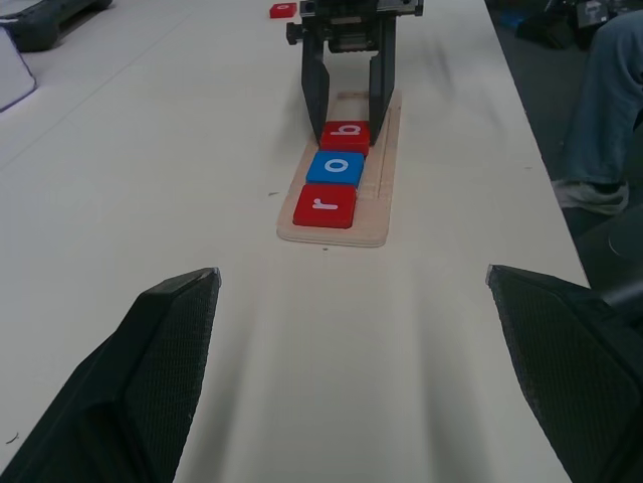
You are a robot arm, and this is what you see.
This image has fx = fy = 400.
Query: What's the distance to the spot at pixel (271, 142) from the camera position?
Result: 27.6 cm
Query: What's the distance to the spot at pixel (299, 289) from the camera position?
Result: 19.0 cm
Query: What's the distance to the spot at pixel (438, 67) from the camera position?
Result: 33.8 cm
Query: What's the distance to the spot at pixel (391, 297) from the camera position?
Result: 18.2 cm
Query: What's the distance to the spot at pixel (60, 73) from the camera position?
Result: 40.6 cm
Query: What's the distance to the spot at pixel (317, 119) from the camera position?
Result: 26.5 cm
